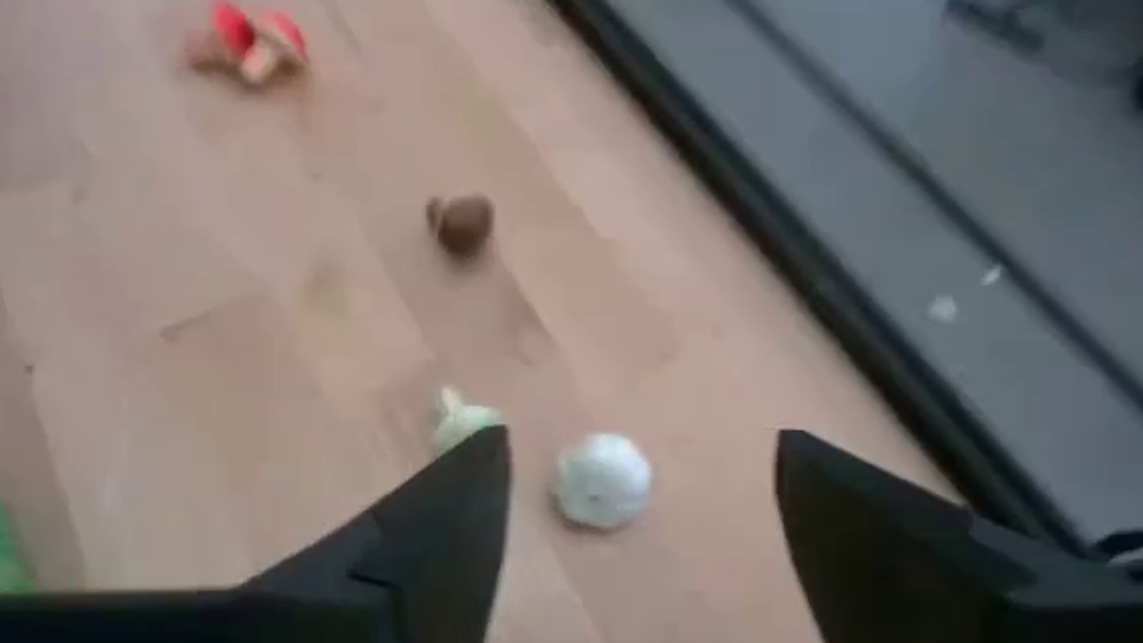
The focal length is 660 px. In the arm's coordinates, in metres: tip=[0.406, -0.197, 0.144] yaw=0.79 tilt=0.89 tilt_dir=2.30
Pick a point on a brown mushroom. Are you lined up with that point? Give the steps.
Brown mushroom: at (461, 224)
Going straight down, the gripper lands at: (585, 601)
Error right in the picture: about -0.057 m
Error up in the picture: about 0.145 m
Picture right, in the arm's axes = (cos(yaw), sin(yaw)) = (cos(0.79), sin(0.79)) = (0.704, 0.710)
Picture up, in the arm's axes = (-sin(yaw), cos(yaw)) = (-0.710, 0.704)
Move = error right * picture right + error up * picture up = -0.057 * (0.704, 0.710) + 0.145 * (-0.710, 0.704) = (-0.143, 0.062) m
Target = tip + move = (0.406, -0.197) + (-0.143, 0.062) = (0.263, -0.135) m
Distance to move = sqrt((-0.143)^2 + 0.062^2) = 0.156 m
Lined up (within 0.02 m)? 0.156 >= 0.02, so no
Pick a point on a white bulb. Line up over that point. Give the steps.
White bulb: at (599, 479)
Going straight down, the gripper lands at: (585, 601)
Error right in the picture: about 0.002 m
Error up in the picture: about 0.036 m
Picture right, in the arm's axes = (cos(yaw), sin(yaw)) = (cos(0.79), sin(0.79)) = (0.704, 0.710)
Picture up, in the arm's axes = (-sin(yaw), cos(yaw)) = (-0.710, 0.704)
Move = error right * picture right + error up * picture up = 0.002 * (0.704, 0.710) + 0.036 * (-0.710, 0.704) = (-0.024, 0.027) m
Target = tip + move = (0.406, -0.197) + (-0.024, 0.027) = (0.382, -0.170) m
Distance to move = sqrt((-0.024)^2 + 0.027^2) = 0.036 m
Lined up to begin with (within 0.02 m)? 0.036 >= 0.02, so no
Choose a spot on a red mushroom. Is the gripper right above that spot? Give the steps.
Red mushroom: at (242, 37)
Going straight down, the gripper lands at: (585, 601)
Error right in the picture: about -0.174 m
Error up in the picture: about 0.253 m
Picture right, in the arm's axes = (cos(yaw), sin(yaw)) = (cos(0.79), sin(0.79)) = (0.704, 0.710)
Picture up, in the arm's axes = (-sin(yaw), cos(yaw)) = (-0.710, 0.704)
Move = error right * picture right + error up * picture up = -0.174 * (0.704, 0.710) + 0.253 * (-0.710, 0.704) = (-0.302, 0.055) m
Target = tip + move = (0.406, -0.197) + (-0.302, 0.055) = (0.104, -0.142) m
Distance to move = sqrt((-0.302)^2 + 0.055^2) = 0.307 m
Lined up (within 0.02 m)? 0.307 >= 0.02, so no
